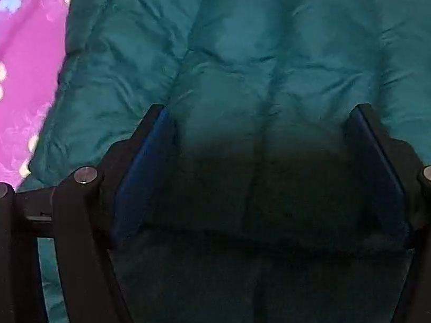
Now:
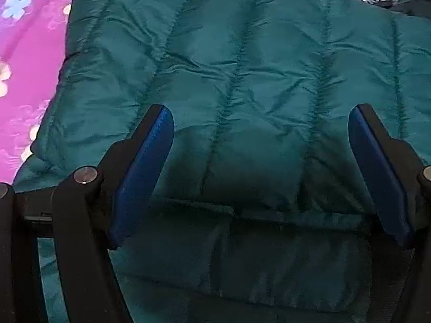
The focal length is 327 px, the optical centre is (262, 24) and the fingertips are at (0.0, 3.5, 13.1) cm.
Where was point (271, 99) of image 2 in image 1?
[322, 104]
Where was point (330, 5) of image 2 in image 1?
out of view
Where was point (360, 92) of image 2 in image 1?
[422, 90]
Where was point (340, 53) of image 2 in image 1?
[397, 44]
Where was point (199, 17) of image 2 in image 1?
[227, 4]
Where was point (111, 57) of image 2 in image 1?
[122, 55]
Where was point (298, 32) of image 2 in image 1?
[347, 18]
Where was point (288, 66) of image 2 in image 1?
[339, 61]
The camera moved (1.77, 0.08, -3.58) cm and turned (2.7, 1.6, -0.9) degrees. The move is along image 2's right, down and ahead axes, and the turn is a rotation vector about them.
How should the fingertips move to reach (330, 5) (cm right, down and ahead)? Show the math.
In image 1: out of view, so can't triangulate
Estimated depth ≈ 22.7 cm
Right of the camera = (x - centre x) * depth / focal length = (330 - 262) * 22.7 / 327 = 4.7 cm
Down from the camera = (y - centre y) * depth / focal length = (5 - 24) * 22.7 / 327 = -1.3 cm
From the fingertips = (right, down, depth) - fingertips = (4.7, -1.3, 22.7) - (0.0, 3.5, 13.1) = (4.7, -4.8, 9.6) cm
Would the fingertips close on that exact spot? no
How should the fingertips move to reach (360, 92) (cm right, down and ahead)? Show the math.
In image 1: (422, 90)
Lens distortion: too large to triangulate
Estimated depth ≈ 17.7 cm
Right of the camera ≈ 5.6 cm
Down from the camera ≈ 3.8 cm
From the fingertips = (right, down, depth) - fingertips = (5.6, 3.8, 17.7) - (0.0, 3.5, 13.1) = (5.6, 0.3, 4.6) cm
Would the fingertips close on that exact spot? no
